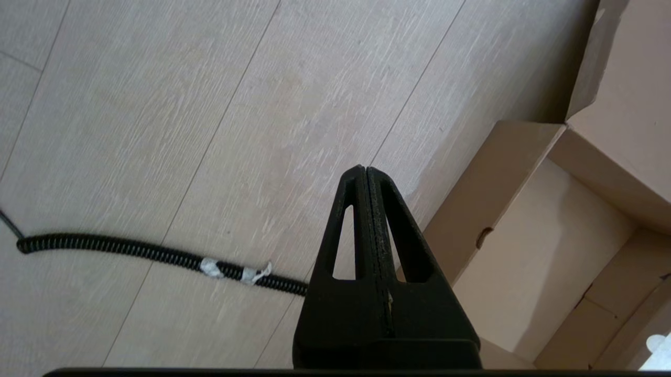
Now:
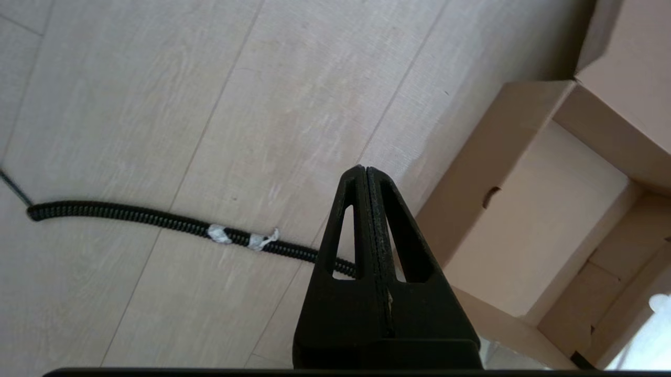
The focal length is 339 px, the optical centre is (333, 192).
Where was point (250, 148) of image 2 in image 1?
[245, 182]
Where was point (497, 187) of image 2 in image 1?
[490, 227]
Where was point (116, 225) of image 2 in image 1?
[108, 257]
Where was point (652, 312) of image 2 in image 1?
[650, 353]
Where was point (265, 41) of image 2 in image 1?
[262, 78]
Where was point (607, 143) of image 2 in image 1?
[600, 181]
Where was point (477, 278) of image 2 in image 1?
[472, 313]
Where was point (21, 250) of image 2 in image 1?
[9, 282]
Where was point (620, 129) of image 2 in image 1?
[612, 170]
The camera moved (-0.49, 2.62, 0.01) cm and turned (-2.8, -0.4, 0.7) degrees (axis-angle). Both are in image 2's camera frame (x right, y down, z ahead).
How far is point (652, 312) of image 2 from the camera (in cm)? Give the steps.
In image 1: (650, 353)
Lens distortion: too large to triangulate
Depth ≈ 46.8 cm
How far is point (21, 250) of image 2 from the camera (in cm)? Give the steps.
In image 1: (9, 282)
Lens distortion: small
With the camera's turn undone = (9, 282) rotated by (2.8, 0.4, -0.7) degrees = (18, 268)
Shift in y = 268 - 250 = 18 px
Pixels from centre = 268 - 192 = 76 px
Depth = (focal length · move down - pixels from centre · move ahead) / shift = (339 · 2.62 - 76 · 0.01) / 18 = (888.18 - 0.76) / 18 = 887.42 / 18 = 49.3 cm
